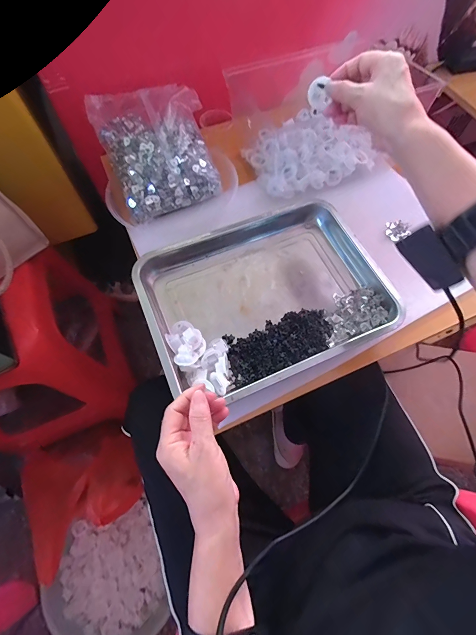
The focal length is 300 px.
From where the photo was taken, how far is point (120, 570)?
77.9cm

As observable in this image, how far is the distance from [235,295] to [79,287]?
61.8 cm

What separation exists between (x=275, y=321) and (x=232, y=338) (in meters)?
0.076

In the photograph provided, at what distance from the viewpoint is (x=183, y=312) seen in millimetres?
495

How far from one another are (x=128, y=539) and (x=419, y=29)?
4.909 ft

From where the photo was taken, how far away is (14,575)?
3.125ft

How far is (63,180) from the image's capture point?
0.696 m

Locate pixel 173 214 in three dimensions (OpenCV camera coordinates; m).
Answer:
(-0.124, -0.197, 0.585)

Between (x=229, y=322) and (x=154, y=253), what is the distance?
0.166 m

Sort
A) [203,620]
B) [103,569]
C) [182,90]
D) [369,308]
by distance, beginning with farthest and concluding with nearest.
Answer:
[103,569]
[182,90]
[369,308]
[203,620]

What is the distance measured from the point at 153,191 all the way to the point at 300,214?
27.0 cm

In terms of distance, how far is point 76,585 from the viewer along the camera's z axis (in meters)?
0.799

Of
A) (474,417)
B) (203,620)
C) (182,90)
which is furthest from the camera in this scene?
(474,417)

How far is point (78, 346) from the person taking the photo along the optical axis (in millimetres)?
1137

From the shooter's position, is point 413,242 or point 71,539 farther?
point 71,539

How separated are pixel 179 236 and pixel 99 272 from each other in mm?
639

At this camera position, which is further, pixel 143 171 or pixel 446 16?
pixel 446 16

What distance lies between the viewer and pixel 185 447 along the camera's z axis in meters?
0.312

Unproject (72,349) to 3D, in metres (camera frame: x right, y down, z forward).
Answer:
(-0.356, 0.069, 0.656)

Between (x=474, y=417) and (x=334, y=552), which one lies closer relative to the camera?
(x=334, y=552)

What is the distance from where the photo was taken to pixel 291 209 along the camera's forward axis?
0.552m

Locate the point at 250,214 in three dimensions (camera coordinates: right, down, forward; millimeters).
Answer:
(24, -199, 592)

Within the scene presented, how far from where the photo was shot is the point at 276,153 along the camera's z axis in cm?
60.3
